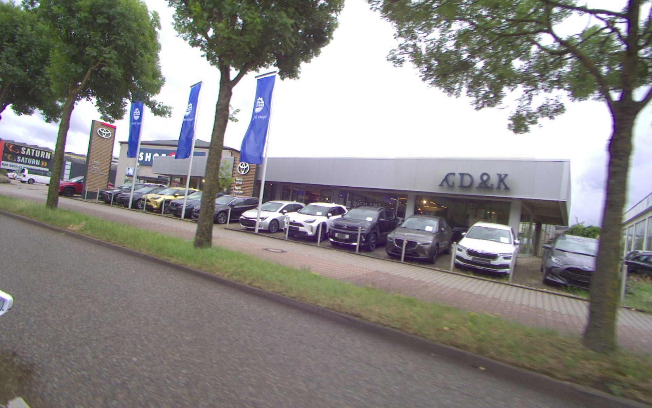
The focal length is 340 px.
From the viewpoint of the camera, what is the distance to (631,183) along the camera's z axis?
3.84m

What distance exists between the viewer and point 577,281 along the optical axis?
30.2 feet

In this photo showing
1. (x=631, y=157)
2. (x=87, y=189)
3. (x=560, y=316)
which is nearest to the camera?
(x=631, y=157)

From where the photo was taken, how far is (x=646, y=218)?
2475cm

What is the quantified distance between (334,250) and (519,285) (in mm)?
5895

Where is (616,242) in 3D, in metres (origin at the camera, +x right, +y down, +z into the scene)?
(3.29, 0.32, 3.81)

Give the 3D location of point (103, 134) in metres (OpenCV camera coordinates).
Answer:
(-16.52, -5.54, 24.67)

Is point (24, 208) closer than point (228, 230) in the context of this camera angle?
Yes

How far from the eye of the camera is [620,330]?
597 centimetres

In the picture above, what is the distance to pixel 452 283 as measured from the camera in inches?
338

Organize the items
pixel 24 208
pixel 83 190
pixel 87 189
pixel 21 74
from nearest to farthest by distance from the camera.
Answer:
pixel 24 208, pixel 21 74, pixel 87 189, pixel 83 190

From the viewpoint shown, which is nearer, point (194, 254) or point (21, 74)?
point (194, 254)

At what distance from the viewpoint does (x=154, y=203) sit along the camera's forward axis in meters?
19.4

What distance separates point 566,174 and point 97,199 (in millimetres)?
25444

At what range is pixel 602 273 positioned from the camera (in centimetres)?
387

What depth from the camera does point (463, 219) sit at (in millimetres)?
24547

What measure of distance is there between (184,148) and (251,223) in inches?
237

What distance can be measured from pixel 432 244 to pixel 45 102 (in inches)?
751

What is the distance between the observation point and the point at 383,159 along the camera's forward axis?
1736 cm

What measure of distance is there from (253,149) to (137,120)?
10057 millimetres

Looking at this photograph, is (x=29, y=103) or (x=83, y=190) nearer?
(x=29, y=103)

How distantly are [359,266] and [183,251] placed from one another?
4636 millimetres

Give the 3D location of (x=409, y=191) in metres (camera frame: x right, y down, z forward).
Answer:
(4.37, -1.08, 17.82)
